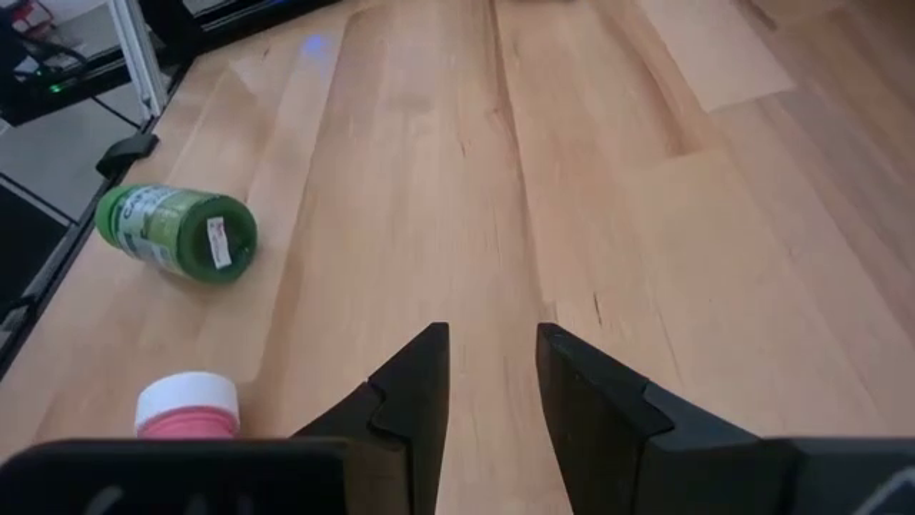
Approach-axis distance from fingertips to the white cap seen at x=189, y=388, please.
About 59 mm
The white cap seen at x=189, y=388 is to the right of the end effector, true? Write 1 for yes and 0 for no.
0
